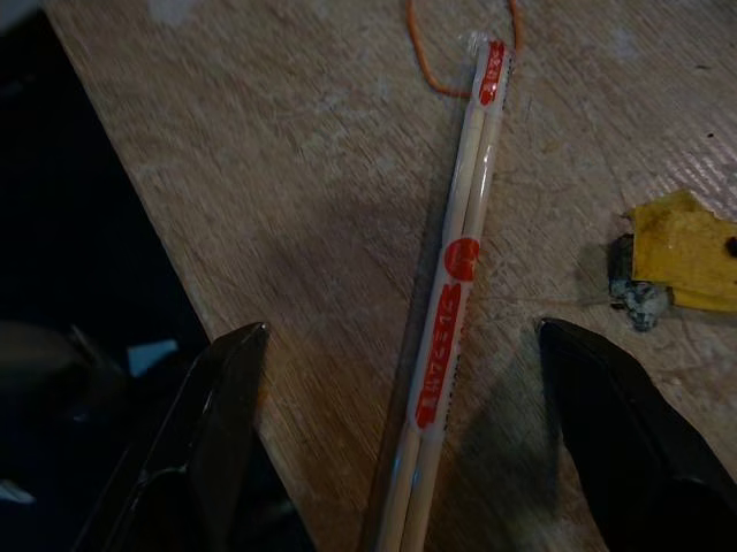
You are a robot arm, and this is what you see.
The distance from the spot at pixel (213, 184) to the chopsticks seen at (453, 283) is 7.1cm.
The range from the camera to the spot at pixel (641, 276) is 10.4cm.
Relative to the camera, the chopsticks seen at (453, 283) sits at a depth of 10.8cm.
